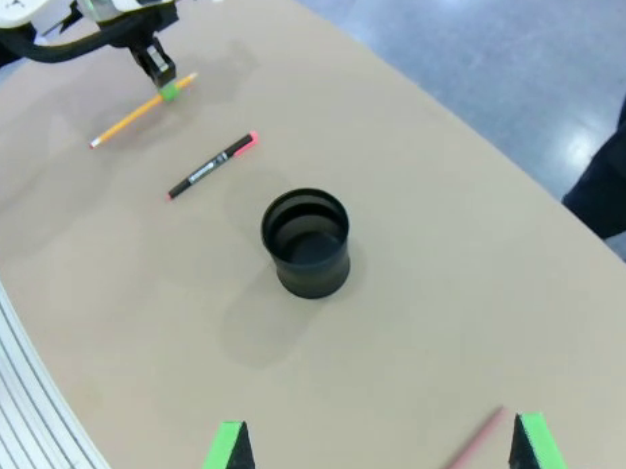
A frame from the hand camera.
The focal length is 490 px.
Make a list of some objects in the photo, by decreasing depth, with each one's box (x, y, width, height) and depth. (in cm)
black marker: [167, 131, 91, 70]; 58.7 cm
black cup: [262, 189, 89, 110]; 52.2 cm

